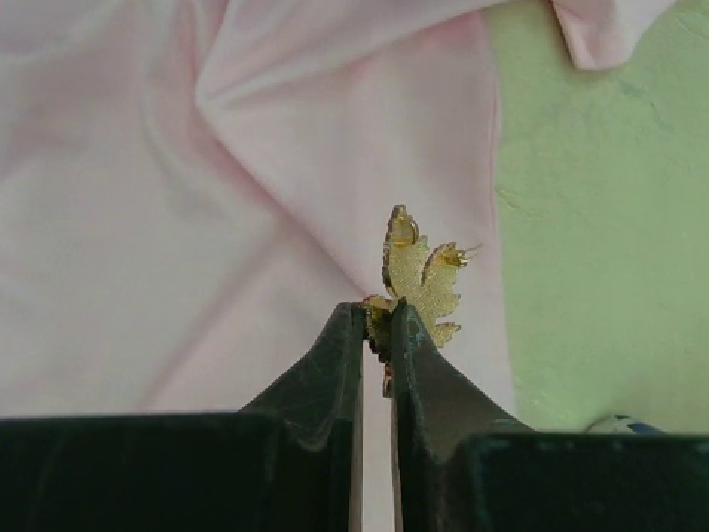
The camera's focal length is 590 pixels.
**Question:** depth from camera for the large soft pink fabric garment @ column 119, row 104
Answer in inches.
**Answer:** Approx. 9.2 in

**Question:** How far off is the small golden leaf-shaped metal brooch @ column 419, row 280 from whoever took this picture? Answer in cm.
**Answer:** Approx. 15.4 cm

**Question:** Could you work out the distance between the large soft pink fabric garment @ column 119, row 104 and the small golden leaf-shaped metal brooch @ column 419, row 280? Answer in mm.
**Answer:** Approx. 153 mm

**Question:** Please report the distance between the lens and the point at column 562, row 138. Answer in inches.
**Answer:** Approx. 11.6 in

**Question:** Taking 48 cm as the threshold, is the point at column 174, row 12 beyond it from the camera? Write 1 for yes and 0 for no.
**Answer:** 0

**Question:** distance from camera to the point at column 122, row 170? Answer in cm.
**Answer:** Approx. 23.8 cm

